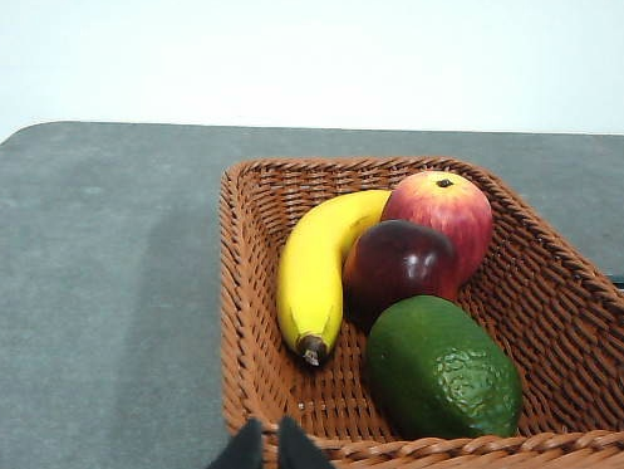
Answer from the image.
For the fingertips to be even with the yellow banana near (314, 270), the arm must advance 19.6 centimeters.
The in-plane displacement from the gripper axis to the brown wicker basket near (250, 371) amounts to 0.9 centimeters to the left and 3.4 centimeters down.
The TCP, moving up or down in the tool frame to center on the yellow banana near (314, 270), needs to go 2.6 centimeters down.
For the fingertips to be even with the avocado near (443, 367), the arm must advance 10.4 centimeters.
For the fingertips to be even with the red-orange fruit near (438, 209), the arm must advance 22.6 centimeters.
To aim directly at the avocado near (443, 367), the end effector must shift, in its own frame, down.
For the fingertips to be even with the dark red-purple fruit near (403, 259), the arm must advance 18.0 centimeters.
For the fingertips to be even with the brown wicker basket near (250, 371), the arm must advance 9.3 centimeters.
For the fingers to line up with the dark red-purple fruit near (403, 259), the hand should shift 6.8 centimeters to the right.
